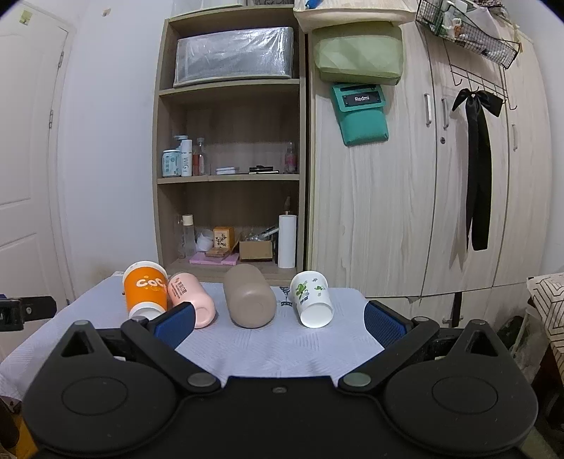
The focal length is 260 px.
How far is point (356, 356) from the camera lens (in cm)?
31.9

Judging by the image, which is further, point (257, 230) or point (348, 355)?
point (257, 230)

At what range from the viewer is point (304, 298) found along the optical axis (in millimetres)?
393

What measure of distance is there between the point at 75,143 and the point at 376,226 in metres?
1.517

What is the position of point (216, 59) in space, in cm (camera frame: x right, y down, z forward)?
(-19.2, -55.4, 63.3)

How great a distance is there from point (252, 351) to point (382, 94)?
0.660m

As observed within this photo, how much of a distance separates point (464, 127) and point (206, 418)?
0.909 metres

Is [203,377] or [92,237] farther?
[92,237]

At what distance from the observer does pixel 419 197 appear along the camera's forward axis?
2.221 feet

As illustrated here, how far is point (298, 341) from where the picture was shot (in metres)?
0.358

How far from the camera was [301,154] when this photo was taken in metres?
0.727

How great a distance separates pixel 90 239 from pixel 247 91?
1143mm

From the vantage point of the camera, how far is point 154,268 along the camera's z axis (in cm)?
42.0

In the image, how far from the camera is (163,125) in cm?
74.7

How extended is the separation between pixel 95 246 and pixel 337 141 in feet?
4.322

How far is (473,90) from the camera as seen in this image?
1.865ft

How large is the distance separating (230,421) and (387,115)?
2.506 ft

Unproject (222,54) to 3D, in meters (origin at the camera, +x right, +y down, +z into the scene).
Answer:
(-0.176, -0.572, 0.626)

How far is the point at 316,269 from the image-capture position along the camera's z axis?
74.4cm

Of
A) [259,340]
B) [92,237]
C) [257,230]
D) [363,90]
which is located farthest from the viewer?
[92,237]

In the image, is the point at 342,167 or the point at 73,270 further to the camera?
the point at 73,270

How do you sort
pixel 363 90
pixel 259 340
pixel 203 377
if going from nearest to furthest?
pixel 203 377 → pixel 259 340 → pixel 363 90

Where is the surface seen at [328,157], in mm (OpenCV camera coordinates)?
(126, -229, 663)
